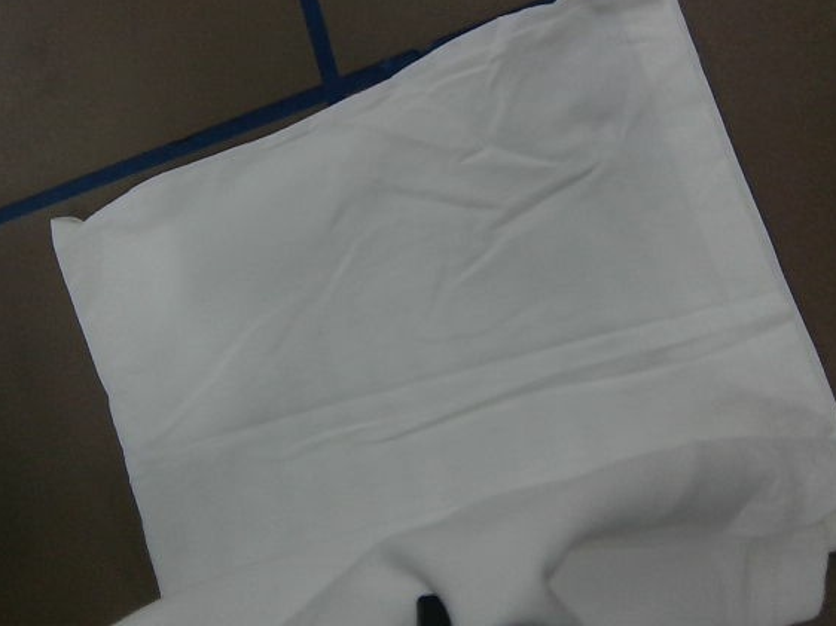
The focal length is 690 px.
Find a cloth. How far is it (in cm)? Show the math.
Location: (493, 280)
Opposite edges: (143, 518), (771, 253)
Apparent size = sqrt((771 - 143)^2 + (518 - 253)^2) = 682 px
Physical size ≈ 34.8 cm
Depth = focal length * physical size / apparent size = 690 * 34.8 / 682 = 35.2 cm
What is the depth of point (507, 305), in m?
0.327
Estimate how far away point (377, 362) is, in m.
0.346
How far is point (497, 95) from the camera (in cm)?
33.3
